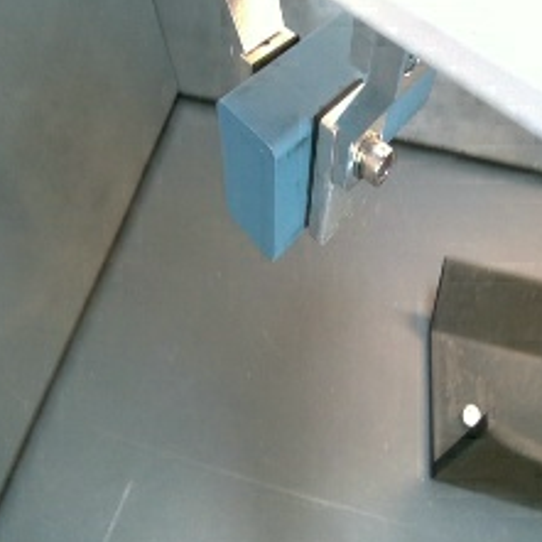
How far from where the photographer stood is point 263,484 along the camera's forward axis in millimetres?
236

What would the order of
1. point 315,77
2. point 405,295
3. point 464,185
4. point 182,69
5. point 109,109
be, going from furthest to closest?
point 182,69, point 464,185, point 109,109, point 405,295, point 315,77

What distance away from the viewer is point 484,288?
0.26m

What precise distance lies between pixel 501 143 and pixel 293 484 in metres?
0.29

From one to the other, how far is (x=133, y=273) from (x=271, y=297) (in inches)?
4.26

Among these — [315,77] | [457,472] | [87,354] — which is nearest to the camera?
[315,77]

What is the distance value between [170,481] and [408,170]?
279 millimetres

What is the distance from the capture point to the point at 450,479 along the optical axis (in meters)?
0.23

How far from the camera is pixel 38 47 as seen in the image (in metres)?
0.28

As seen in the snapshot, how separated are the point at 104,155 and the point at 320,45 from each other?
0.23 m

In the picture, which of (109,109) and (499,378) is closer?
(499,378)

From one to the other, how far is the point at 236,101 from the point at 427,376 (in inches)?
8.29

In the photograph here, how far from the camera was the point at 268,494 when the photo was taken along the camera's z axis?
9.20 inches

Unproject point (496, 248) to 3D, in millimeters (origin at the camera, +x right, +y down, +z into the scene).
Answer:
(188, -14, 317)

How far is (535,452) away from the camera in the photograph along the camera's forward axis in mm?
188

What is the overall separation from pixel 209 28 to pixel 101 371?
10.22 inches

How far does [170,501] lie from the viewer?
0.23m

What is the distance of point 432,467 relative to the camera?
0.780 ft

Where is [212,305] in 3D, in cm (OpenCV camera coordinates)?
(-4.4, 1.9, 28.9)

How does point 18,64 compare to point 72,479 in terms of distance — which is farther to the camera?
point 18,64

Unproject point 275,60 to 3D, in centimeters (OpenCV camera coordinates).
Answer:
(0.2, -5.7, 13.7)

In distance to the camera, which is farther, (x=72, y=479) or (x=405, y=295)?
(x=405, y=295)

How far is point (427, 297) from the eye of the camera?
296 mm
